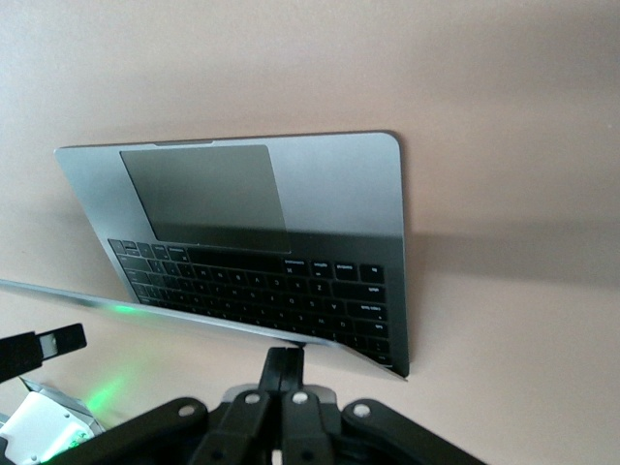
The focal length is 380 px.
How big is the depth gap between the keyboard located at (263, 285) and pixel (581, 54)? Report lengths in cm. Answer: 14.9 centimetres.
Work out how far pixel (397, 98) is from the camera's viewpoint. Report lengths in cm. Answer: 20.2 centimetres.
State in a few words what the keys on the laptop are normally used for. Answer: Typing text and commands.
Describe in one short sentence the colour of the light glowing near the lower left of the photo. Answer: The light is green.
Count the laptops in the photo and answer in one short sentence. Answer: There is one laptop.
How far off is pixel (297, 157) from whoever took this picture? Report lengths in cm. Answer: 23.5 centimetres.
